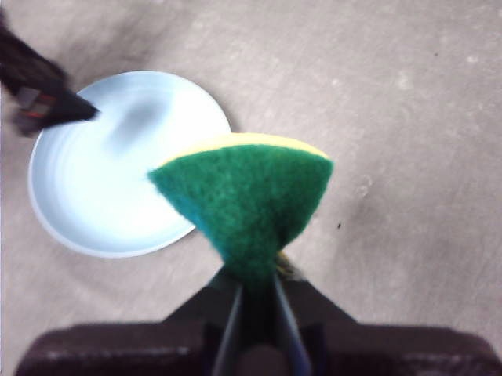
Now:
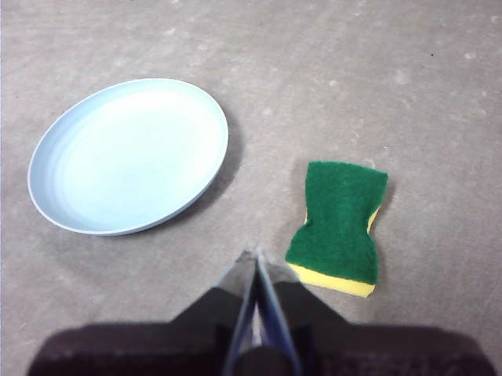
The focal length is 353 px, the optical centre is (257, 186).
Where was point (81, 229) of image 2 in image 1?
[94, 248]
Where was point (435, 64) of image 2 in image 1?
[438, 67]
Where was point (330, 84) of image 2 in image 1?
[333, 83]
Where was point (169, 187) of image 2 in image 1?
hidden
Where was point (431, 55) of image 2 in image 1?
[436, 55]
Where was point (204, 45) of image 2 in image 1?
[199, 22]
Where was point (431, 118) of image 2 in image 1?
[428, 132]
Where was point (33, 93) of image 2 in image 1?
hidden
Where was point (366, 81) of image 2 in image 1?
[369, 83]
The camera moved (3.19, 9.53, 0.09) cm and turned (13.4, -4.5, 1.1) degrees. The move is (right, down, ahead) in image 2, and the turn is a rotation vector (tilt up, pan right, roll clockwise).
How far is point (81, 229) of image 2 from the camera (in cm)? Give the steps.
Match in image 1: (94, 248)
Lens distortion: small
Corrected for the turn = (94, 248) rotated by (-13.4, 4.5, -1.1) degrees = (118, 338)
Shift in y = 338 - 229 = 109 px
Pixels from centre = 338 - 186 = 152 px
Depth = (focal length * move down - pixels from centre * move ahead) / shift = (353 * 9.53 - 152 * 0.09) / 109 = (3364.09 - 13.68) / 109 = 3350.41 / 109 = 30.7 cm
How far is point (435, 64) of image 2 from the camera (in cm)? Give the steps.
Match in image 1: (438, 67)
Lens distortion: small
Corrected for the turn = (438, 67) rotated by (-13.4, 4.5, -1.1) degrees = (463, 147)
Shift in y = 147 - 64 = 83 px
Pixels from centre = 147 - 186 = -39 px
Depth = (focal length * move down - pixels from centre * move ahead) / shift = (353 * 9.53 - (-39) * 0.09) / 83 = (3364.09 - (-3.51)) / 83 = 3367.6 / 83 = 40.6 cm
